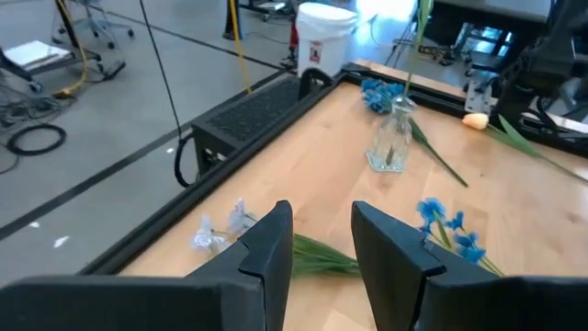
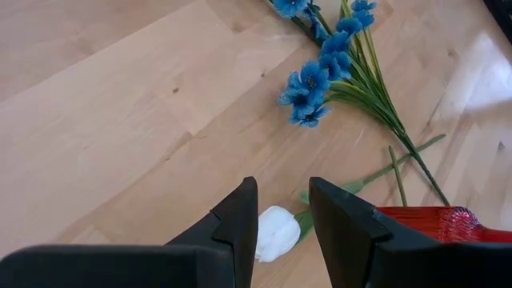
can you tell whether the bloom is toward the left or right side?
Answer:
right
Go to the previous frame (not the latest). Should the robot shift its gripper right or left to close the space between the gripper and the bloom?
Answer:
right
